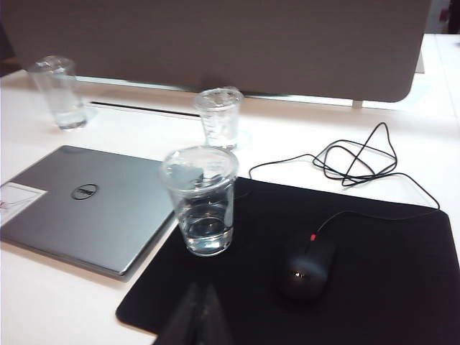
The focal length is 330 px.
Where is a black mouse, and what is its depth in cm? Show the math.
Location: (302, 271)
Edges: (282, 258), (328, 273)
Span in pixels = sqrt((328 - 282)^2 + (273 - 258)^2) = 48 px
Real span: about 5.3 cm
Depth = focal length * real span / span in pixels = 330 * 5.3 / 48 = 36.4 cm
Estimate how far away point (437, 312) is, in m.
0.342
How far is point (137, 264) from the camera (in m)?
0.429
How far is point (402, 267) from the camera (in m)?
0.390
